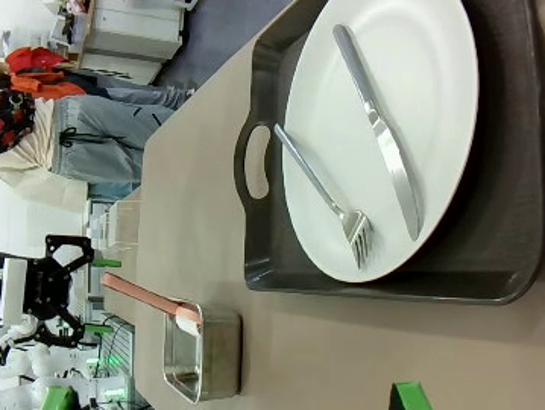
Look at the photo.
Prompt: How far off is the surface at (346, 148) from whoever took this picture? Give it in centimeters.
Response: 46.5 centimeters

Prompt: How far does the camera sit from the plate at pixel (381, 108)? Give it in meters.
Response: 0.422 meters

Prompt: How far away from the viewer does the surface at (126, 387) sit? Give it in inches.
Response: 82.5 inches

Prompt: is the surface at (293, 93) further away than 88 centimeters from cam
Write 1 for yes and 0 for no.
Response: 0

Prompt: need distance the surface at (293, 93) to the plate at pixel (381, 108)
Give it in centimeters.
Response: 13.6 centimeters

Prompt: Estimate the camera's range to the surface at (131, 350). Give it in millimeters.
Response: 2163 millimeters

